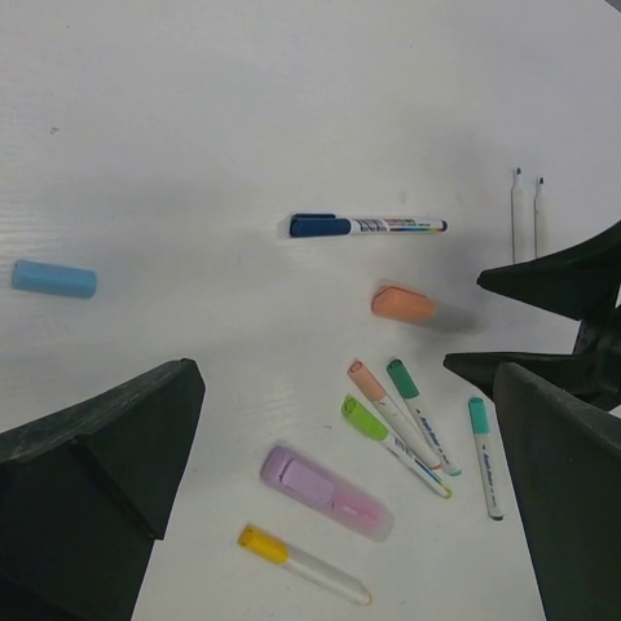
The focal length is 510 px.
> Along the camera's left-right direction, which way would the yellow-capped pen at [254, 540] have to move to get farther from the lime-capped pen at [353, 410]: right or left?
left
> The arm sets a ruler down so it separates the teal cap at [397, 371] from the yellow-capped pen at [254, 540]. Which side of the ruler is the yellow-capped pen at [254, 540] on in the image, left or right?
left
